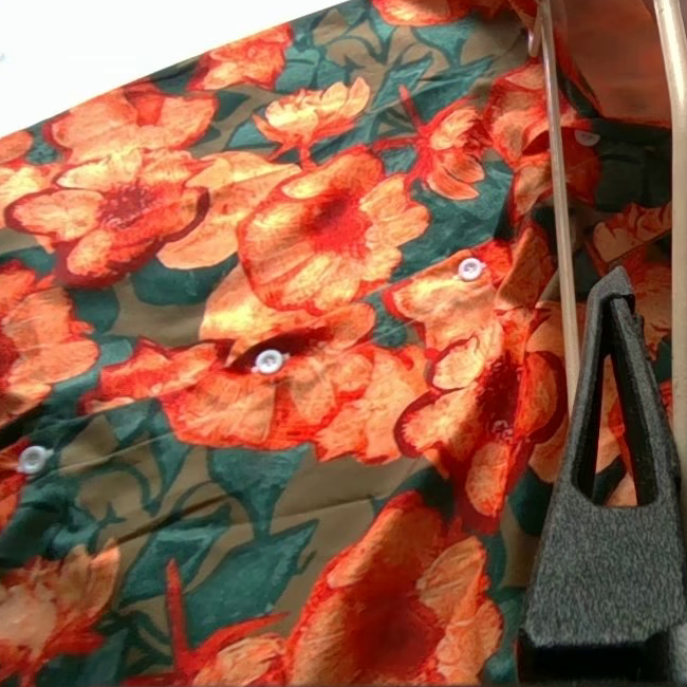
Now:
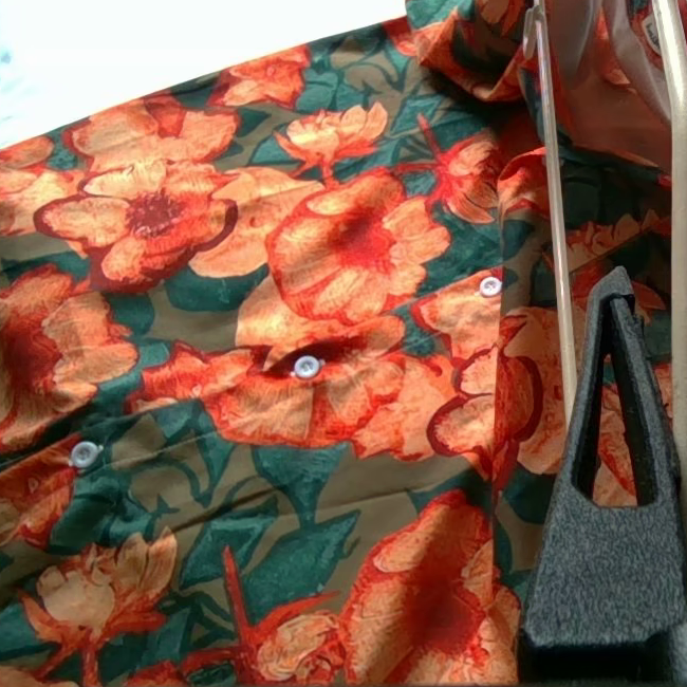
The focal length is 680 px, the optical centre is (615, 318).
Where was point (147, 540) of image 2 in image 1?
[90, 553]
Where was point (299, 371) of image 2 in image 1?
[261, 366]
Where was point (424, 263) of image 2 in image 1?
[400, 246]
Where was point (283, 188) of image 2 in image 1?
[258, 173]
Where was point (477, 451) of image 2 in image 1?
[437, 448]
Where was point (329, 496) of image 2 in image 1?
[286, 503]
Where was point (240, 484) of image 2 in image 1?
[191, 491]
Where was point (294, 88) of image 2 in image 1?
[274, 67]
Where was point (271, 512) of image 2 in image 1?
[222, 521]
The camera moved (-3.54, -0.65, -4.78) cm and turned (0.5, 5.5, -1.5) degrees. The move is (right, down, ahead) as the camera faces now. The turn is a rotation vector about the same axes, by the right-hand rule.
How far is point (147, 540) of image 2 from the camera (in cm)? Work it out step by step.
In image 1: (90, 553)
Lens distortion: too large to triangulate
Depth ~ 30.7 cm
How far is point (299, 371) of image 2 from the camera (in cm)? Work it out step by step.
In image 1: (261, 366)
Lens distortion: small
Without the rotation = (261, 366) rotated by (-0.5, -5.5, 1.5) degrees = (172, 364)
Shift in x = 172 - 299 = -127 px
Pixels from centre = 172 - 615 = -443 px
Depth = (focal length * move right - pixels from centre * move ahead) / shift = (680 * (-3.54) - (-443) * (-4.78)) / (-127) = (-2407.2 - 2117.54) / (-127) = -4524.74 / (-127) = 35.6 cm
